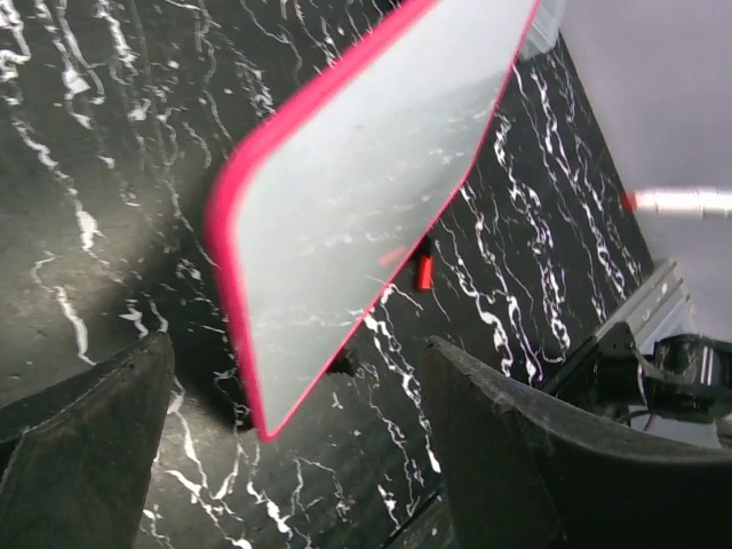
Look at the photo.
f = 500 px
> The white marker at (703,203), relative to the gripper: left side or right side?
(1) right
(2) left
1
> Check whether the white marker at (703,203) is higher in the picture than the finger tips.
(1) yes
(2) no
1
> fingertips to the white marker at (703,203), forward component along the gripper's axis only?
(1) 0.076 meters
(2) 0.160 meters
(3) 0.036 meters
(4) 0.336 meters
1
